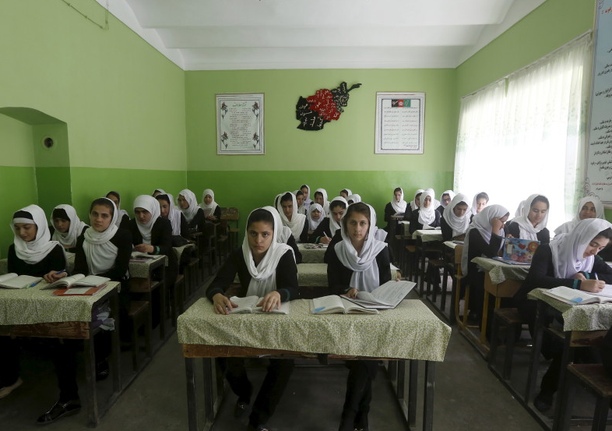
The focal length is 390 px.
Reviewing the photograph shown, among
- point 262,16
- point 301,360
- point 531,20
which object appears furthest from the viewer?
point 262,16

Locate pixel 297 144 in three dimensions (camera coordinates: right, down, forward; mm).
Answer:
(-148, -1430, 7986)

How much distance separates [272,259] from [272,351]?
0.55 meters

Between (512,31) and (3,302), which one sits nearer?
(3,302)

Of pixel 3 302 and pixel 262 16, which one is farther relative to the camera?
pixel 262 16

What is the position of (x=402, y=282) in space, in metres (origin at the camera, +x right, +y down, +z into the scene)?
(0.52, 0.36, 2.06)

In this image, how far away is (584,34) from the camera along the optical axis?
3.58 metres

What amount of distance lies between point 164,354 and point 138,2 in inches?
194

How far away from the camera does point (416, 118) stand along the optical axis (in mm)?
7727

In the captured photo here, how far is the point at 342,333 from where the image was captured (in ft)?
5.48

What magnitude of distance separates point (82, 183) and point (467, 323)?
14.4ft

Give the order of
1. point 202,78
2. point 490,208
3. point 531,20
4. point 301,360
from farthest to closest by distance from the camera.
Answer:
point 202,78, point 531,20, point 490,208, point 301,360

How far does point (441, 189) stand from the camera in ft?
25.7

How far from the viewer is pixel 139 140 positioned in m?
6.02

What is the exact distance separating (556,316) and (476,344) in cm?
113

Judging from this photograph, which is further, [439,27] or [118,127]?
[439,27]

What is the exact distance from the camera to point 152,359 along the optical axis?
3.11 metres

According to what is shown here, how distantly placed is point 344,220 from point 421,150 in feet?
19.5

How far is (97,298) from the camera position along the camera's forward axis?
216 cm

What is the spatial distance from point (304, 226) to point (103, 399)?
3242 millimetres

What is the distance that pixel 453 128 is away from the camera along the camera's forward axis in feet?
24.9

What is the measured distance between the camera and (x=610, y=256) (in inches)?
127

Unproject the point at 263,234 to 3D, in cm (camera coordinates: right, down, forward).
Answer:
(-22, 11, 211)
